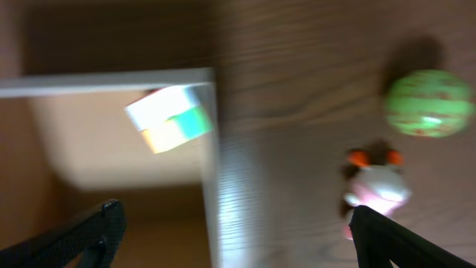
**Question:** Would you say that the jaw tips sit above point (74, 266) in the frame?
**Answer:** yes

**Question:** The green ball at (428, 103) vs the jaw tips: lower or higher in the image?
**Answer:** higher

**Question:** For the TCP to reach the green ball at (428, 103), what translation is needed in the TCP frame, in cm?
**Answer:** 17.2cm right, 0.7cm up and 13.6cm forward

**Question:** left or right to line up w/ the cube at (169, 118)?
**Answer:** left

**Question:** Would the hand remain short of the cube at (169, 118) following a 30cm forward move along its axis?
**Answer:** no

